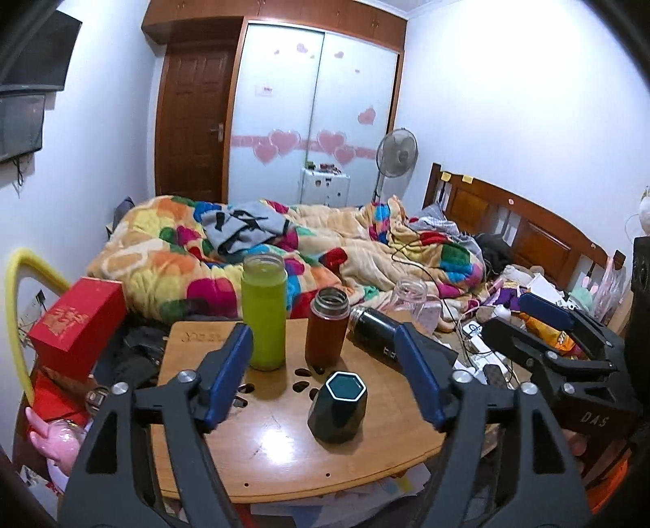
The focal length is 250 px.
**Question:** In the camera's frame, what displacement brings the lime-green bottle near (x=265, y=273) to where the brown bottle near (x=330, y=305) is? Give left/right, up/down and forward/back.
**Answer:** 81 millimeters to the right; 45 millimeters down; 42 millimeters forward

**Question:** Check this for me: is the brown bottle near (x=330, y=305) narrower than 36 millimeters?
**Answer:** No

**Question:** Is the lime-green bottle near (x=265, y=273) more than 90 millimeters in width?
**Answer:** No

